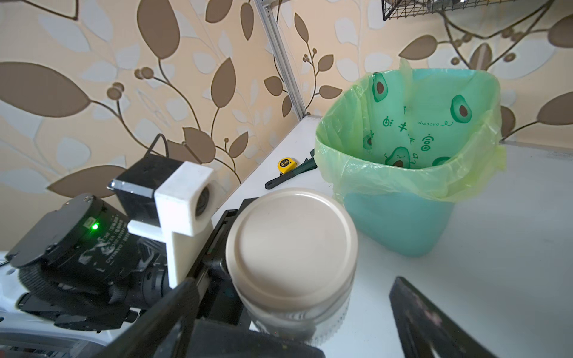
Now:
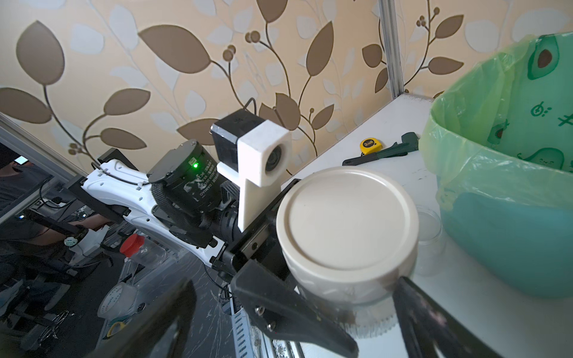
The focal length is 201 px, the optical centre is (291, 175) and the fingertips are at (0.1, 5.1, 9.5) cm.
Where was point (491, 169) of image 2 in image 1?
[358, 172]
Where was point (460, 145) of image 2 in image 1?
[337, 157]
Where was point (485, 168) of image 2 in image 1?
[355, 172]
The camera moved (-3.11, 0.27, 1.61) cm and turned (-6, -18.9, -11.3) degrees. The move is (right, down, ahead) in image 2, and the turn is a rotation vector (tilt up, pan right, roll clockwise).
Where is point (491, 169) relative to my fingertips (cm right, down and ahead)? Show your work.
Match in image 1: (358, 172)
Lens distortion: small
Without the rotation = (358, 172) rotated by (6, 18.9, 11.3) degrees = (446, 171)
Shift in x = 446 − 491 = -45 px
Pixels from centre = 446 − 291 = 155 px
Depth = (focal length × move right − pixels from centre × move ahead) / shift = (201 × (-3.11) − 155 × 1.61) / (-45) = (-625.11 − 249.55) / (-45) = -874.66 / (-45) = 19.4 cm
Right of the camera = (x − centre x) × depth / focal length = (491 − 291) × 19.4 / 201 = 19.3 cm
Down from the camera = (y − centre y) × depth / focal length = (169 − 175) × 19.4 / 201 = -0.6 cm
From the fingertips = (right, down, depth) − fingertips = (19.3, -0.6, 19.4) − (0.1, 5.1, 9.5) = (19.2, -5.7, 9.9) cm
Between the fingers? no
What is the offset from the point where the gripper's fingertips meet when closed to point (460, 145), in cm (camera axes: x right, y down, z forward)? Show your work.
Match in image 1: (337, 157)
Lens distortion: small
Without the rotation = (337, 157) rotated by (6, 18.9, 11.3) degrees = (422, 149)
Shift in x = 422 − 460 = -38 px
Pixels from centre = 422 − 291 = 131 px
Depth = (focal length × move right − pixels from centre × move ahead) / shift = (201 × (-3.11) − 131 × 1.61) / (-38) = (-625.11 − 210.91) / (-38) = -836.02 / (-38) = 22.0 cm
Right of the camera ≈ 18.5 cm
Down from the camera ≈ -3.1 cm
From the fingertips = (right, down, depth) − fingertips = (18.5, -3.1, 22.0) − (0.1, 5.1, 9.5) = (18.4, -8.2, 12.5) cm
Between the fingers? no
